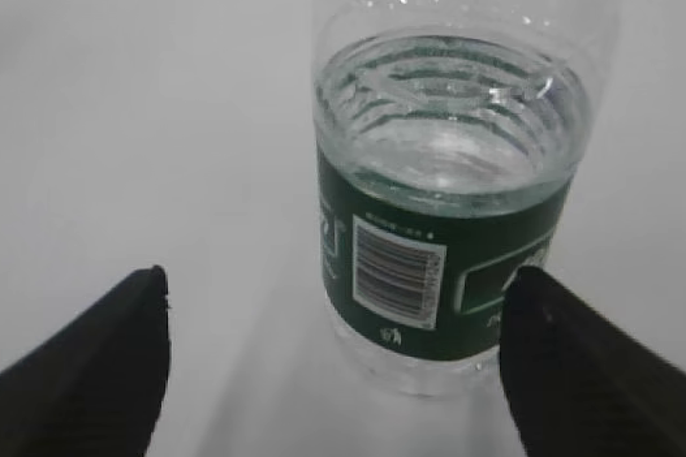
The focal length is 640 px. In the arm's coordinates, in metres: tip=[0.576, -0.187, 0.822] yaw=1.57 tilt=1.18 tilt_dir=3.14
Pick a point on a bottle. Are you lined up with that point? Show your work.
Bottle: at (466, 9)
Where the gripper would land if lowered vertically: (328, 435)
Gap right in the image ~ 0.076 m
Gap up in the image ~ 0.221 m
Image right, in the arm's axes = (cos(yaw), sin(yaw)) = (cos(1.57), sin(1.57)) = (0.001, 1.000)
Image up, in the arm's axes = (-sin(yaw), cos(yaw)) = (-1.000, 0.001)
Move = gap right * image right + gap up * image up = 0.076 * (0.001, 1.000) + 0.221 * (-1.000, 0.001) = (-0.221, 0.076) m
Goal = tip + move = (0.576, -0.187) + (-0.221, 0.076) = (0.355, -0.111) m
Length of the move = sqrt((-0.221)**2 + 0.076**2) = 0.234 m
Lined up (within 0.02 m)? 0.234 >= 0.02, so no
